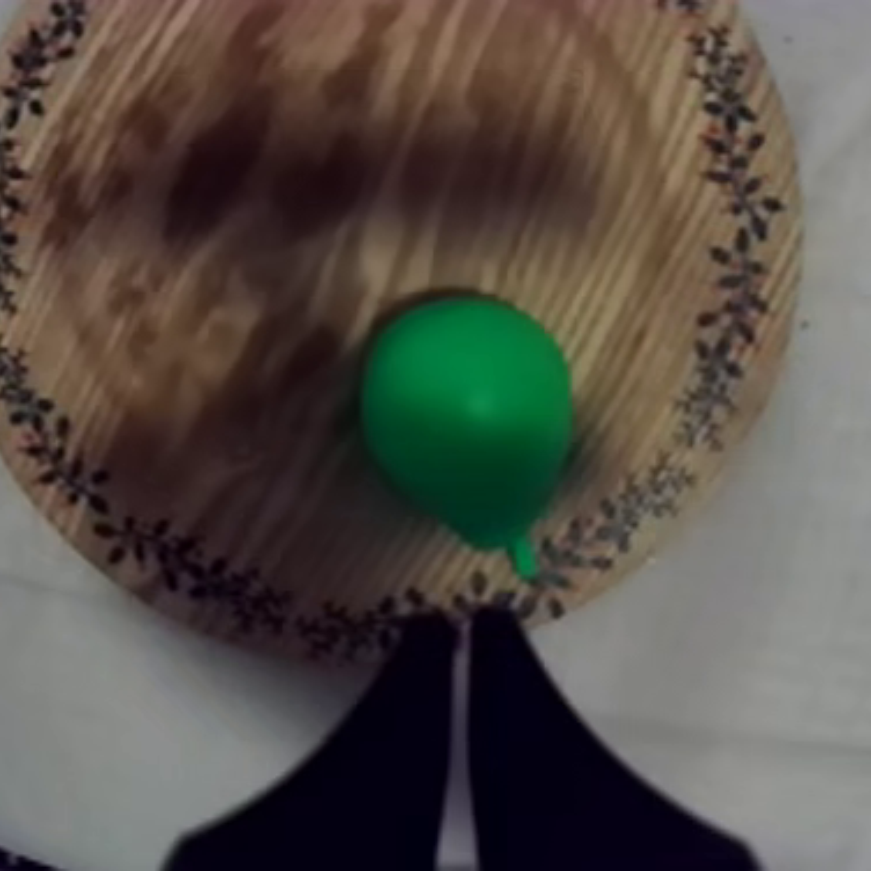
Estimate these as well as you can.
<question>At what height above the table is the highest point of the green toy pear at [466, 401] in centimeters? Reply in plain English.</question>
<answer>It reaches 5.8 centimeters.</answer>
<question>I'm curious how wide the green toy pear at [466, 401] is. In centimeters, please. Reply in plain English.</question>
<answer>Around 6.1 centimeters across.</answer>
